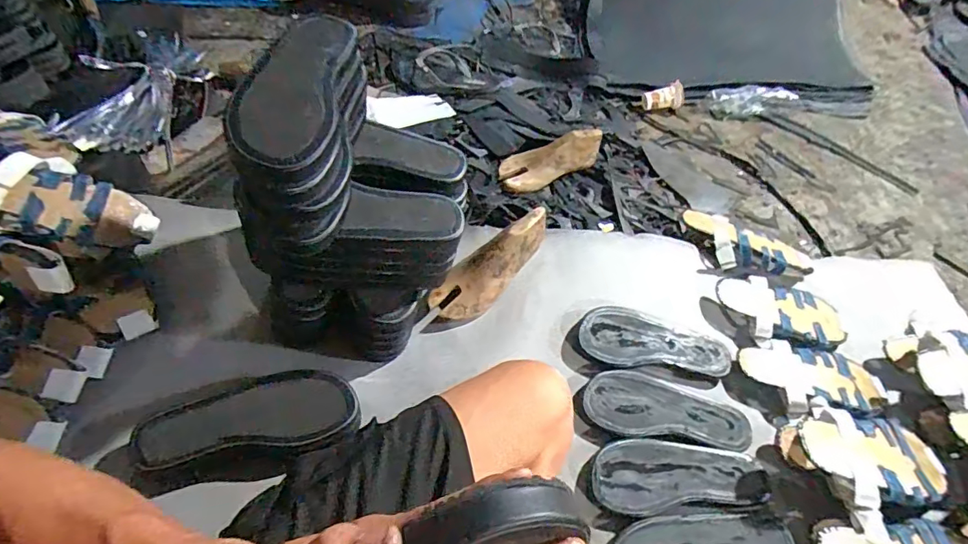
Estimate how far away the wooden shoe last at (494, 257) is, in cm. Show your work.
Endpoints: (438, 317), (545, 209)
Actual size ≈ 23.7 cm
Apparent size = √((545 − 438)² + (317 − 209)²) = 152 px
Focal length ≈ 500 px
Distance = focal length × actual size ÷ apparent size = 500 × 23.7 ÷ 152 = 78.0 cm
